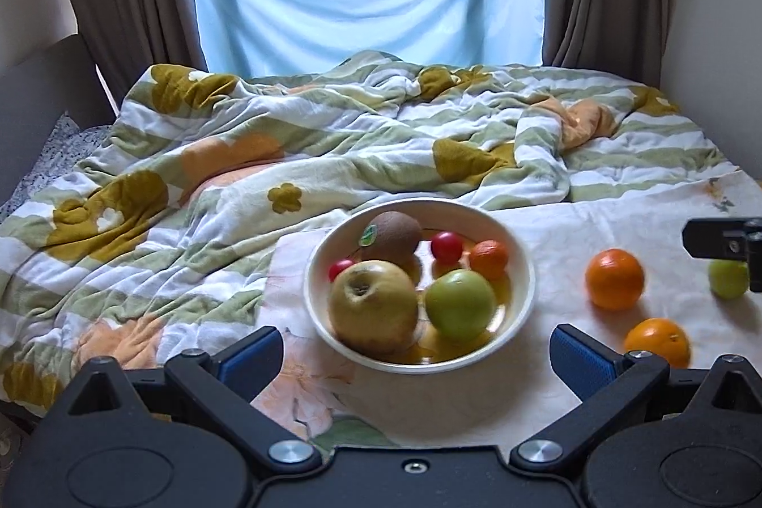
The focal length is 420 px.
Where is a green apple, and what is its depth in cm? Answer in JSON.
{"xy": [461, 305], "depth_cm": 29.5}
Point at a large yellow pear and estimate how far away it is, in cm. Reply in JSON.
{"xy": [373, 305], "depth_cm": 28.4}
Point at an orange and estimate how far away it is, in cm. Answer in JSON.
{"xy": [615, 280], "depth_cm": 31.9}
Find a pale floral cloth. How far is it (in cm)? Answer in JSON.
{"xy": [614, 228], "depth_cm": 41.4}
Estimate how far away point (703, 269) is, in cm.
36.0
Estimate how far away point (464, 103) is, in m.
1.06
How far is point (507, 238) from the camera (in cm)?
36.9
